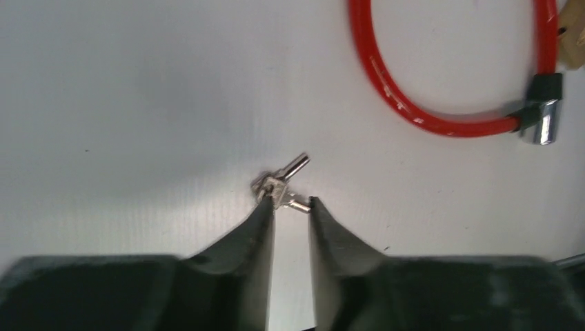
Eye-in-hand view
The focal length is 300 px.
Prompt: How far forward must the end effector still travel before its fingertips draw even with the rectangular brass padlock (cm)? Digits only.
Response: 16.0

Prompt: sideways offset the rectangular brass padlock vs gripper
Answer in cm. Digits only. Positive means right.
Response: +23.3

